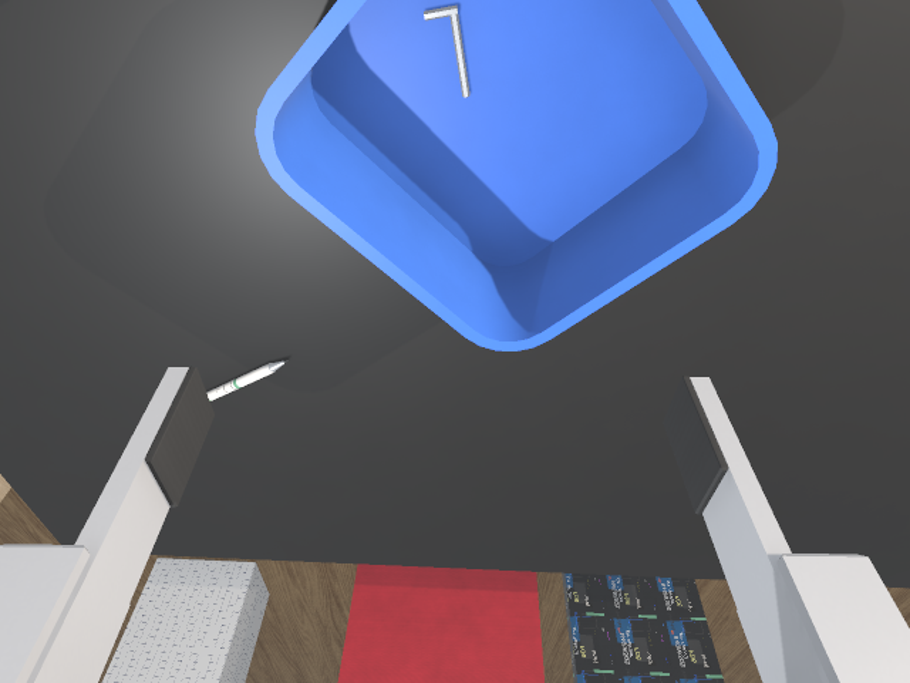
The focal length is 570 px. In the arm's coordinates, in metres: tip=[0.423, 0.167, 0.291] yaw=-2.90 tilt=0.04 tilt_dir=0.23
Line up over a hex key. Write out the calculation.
Hex key: at (457, 41)
Spot straight below the gripper: (463, 69)
Error right in the image ≈ -0.004 m
Error up in the image ≈ 0.013 m
Image right, in the arm's axes = (cos(yaw), sin(yaw)) = (cos(-2.90), sin(-2.90)) = (-0.971, -0.239)
Image up, in the arm's axes = (-sin(yaw), cos(yaw)) = (0.239, -0.971)
Move = error right × image right + error up × image up = -0.004 × (-0.971, -0.239) + 0.013 × (0.239, -0.971) = (0.007, -0.012) m
Goal = tip + move = (0.423, 0.167) + (0.007, -0.012) = (0.430, 0.155) m
Distance to move = √(0.007² + (-0.012)²) = 0.014 m
Lined up to begin with (within 0.02 m)? 0.014 < 0.02, so yes
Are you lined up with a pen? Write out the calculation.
Pen: at (245, 380)
Spot straight below the gripper: (463, 69)
Error right in the image ≈ -0.176 m
Error up in the image ≈ -0.256 m
Image right, in the arm's axes = (cos(yaw), sin(yaw)) = (cos(-2.90), sin(-2.90)) = (-0.971, -0.239)
Image up, in the arm's axes = (-sin(yaw), cos(yaw)) = (0.239, -0.971)
Move = error right × image right + error up × image up = -0.176 × (-0.971, -0.239) + (-0.256) × (0.239, -0.971) = (0.110, 0.291) m
Goal = tip + move = (0.423, 0.167) + (0.110, 0.291) = (0.533, 0.458) m
Distance to move = √(0.110² + 0.291²) = 0.311 m
Lined up (within 0.02 m)? 0.311 ≥ 0.02, so no
